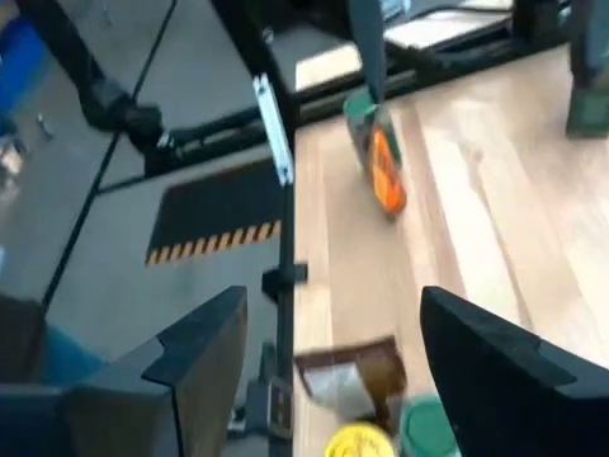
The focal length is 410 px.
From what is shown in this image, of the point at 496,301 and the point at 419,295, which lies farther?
the point at 419,295

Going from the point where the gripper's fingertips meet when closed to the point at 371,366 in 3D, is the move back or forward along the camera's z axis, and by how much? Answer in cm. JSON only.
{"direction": "forward", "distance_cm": 18.8}

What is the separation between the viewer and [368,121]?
1.479 ft

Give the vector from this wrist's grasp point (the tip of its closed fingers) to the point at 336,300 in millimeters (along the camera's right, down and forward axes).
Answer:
(27, 60, 345)

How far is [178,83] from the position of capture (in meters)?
2.73

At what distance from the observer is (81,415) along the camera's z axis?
0.121 feet

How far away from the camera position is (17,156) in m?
3.10

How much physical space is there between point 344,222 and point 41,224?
2.46 m

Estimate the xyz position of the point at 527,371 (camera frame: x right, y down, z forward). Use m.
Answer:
(0.035, 0.022, 0.065)

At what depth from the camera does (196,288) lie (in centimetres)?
164.3

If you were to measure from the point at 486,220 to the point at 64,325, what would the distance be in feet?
6.33

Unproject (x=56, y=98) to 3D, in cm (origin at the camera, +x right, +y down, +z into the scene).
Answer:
(-216.4, -113.3, 351.0)

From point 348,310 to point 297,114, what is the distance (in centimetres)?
33.5

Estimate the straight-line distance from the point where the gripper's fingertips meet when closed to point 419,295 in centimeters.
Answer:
33.6

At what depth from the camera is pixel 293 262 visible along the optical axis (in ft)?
1.66

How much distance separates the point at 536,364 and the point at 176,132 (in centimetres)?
73.0

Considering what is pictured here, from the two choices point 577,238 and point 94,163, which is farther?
point 94,163

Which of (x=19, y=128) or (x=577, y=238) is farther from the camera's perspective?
(x=19, y=128)

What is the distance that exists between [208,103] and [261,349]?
2.24m

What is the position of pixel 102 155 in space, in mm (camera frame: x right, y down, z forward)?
(-1295, -466, 2589)

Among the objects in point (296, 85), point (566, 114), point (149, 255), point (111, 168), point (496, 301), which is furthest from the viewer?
point (111, 168)

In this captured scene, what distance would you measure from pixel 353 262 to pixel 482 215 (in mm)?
149

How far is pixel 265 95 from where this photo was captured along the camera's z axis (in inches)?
22.70

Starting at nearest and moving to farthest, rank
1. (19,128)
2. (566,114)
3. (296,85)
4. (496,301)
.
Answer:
(496,301) → (566,114) → (296,85) → (19,128)

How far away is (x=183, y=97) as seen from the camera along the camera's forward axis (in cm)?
257.4

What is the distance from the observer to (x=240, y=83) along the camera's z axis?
2407 millimetres

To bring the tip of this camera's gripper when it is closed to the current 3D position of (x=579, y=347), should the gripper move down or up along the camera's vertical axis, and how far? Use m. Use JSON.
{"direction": "down", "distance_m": 0.080}
